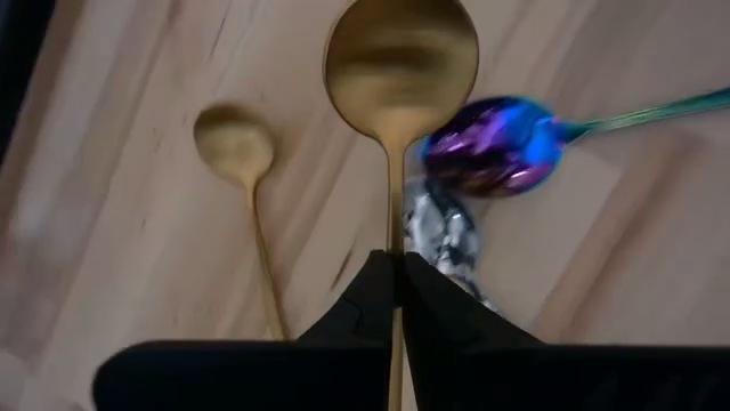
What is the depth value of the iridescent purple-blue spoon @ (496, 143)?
140 millimeters.
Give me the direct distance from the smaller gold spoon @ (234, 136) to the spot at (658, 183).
189 millimeters.
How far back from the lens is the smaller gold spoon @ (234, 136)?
177 millimeters.
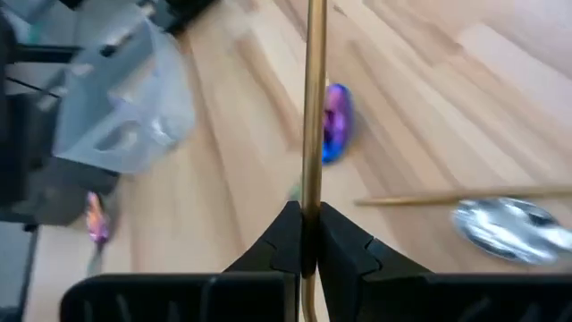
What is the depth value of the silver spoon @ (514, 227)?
160 millimeters.
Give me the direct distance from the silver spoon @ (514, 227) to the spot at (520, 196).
25 millimeters.
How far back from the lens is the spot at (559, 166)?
169 millimeters.
